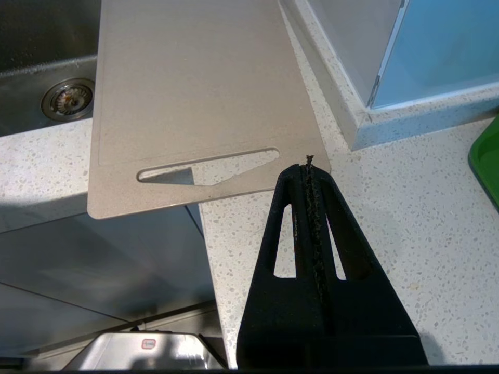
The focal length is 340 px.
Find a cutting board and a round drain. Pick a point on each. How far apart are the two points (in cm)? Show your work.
Cutting board: at (202, 100), depth ~ 37.1 cm
Round drain: at (66, 104), depth ~ 66.4 cm
Gap in the image plane ~ 34.0 cm
Depth gap = 66.4 - 37.1 = 29.3 cm
Total distance = sqrt(gap in the image plane**2 + depth gap**2) = sqrt(34.0**2 + 29.3**2) = 44.9 cm
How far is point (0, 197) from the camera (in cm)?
31.4
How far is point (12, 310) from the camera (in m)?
0.58
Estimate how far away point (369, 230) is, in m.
0.29
